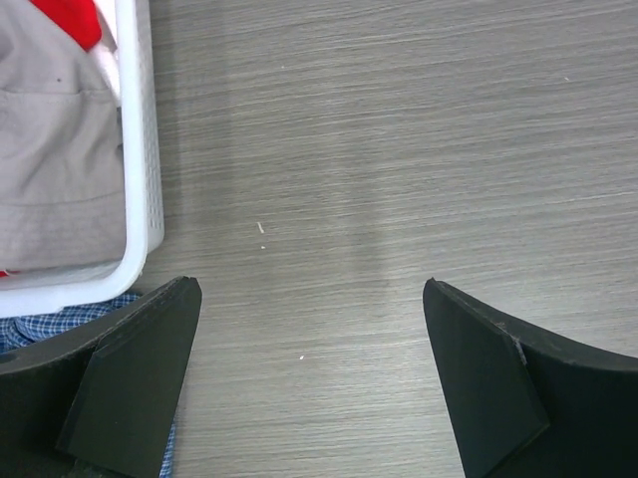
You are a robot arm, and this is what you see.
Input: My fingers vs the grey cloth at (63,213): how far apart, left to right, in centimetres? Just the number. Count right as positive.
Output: -18.7
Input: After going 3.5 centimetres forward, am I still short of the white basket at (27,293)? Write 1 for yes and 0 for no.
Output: 1
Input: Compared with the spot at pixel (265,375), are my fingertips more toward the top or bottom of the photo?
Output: top
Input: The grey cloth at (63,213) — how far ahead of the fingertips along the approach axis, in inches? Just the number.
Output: 4.7
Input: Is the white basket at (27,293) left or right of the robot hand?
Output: left
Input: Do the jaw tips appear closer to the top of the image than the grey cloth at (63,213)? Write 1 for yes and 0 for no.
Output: 0
